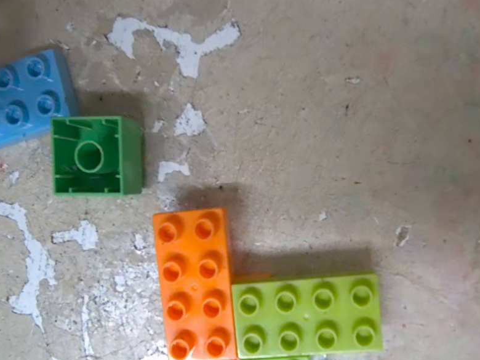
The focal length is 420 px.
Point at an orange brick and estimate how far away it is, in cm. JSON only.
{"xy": [194, 286], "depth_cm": 18.3}
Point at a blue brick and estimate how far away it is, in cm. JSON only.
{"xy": [12, 104], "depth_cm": 18.9}
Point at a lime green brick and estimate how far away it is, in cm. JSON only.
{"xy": [308, 321], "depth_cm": 18.0}
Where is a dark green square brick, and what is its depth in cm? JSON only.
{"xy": [97, 157], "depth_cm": 18.6}
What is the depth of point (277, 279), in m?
0.200
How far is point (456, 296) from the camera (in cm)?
19.4
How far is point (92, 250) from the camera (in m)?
0.206
